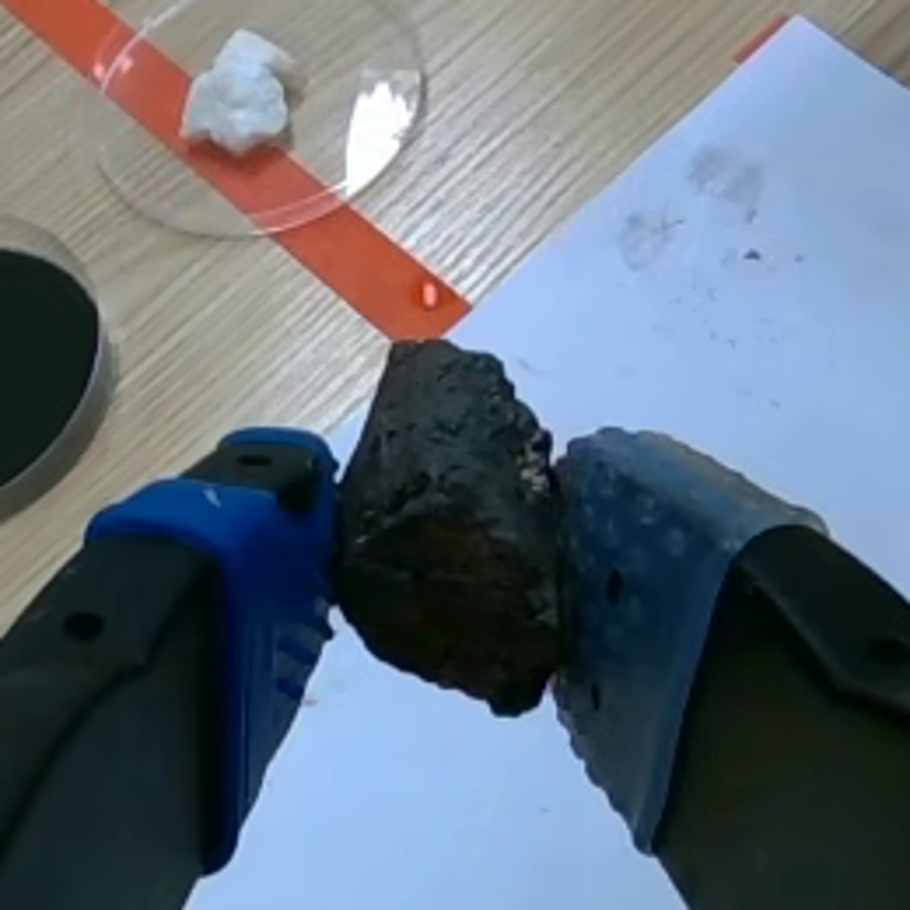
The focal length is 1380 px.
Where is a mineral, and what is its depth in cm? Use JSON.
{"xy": [453, 530], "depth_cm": 13.5}
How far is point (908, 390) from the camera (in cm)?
30.2
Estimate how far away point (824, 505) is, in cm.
29.4
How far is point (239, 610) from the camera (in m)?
0.118
